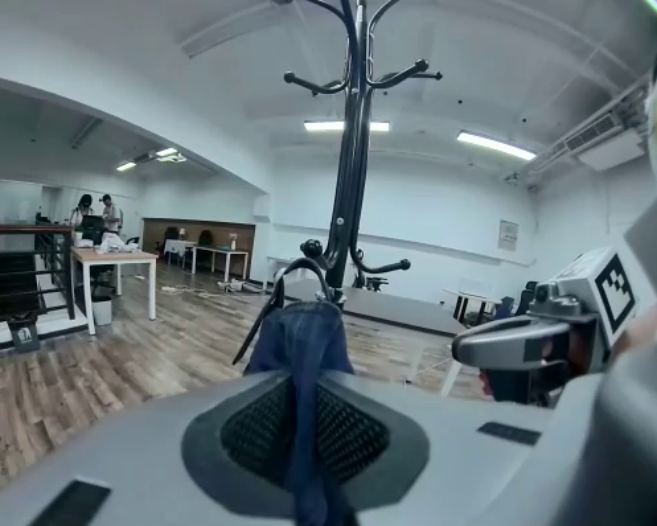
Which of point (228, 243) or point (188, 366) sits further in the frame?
point (228, 243)

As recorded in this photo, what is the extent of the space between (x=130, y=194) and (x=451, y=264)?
26.234 ft

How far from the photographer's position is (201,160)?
2.260m

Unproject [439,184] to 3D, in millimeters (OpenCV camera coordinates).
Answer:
(2047, -1416, 3380)

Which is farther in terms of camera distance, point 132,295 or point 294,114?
point 294,114

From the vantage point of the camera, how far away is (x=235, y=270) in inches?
166.88

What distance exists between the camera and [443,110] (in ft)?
7.613

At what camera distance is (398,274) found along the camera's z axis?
144.70 inches

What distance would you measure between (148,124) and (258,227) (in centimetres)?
282.7

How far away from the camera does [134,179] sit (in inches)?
149.83

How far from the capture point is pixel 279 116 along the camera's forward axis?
2.892 meters

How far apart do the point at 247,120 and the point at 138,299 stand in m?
3.361

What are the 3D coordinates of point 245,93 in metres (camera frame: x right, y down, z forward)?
(-1.171, -2.659, 2.364)

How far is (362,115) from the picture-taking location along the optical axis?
30.3cm

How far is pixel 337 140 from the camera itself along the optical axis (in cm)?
336.3

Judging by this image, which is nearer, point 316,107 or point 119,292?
point 119,292

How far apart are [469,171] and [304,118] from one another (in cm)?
308.3
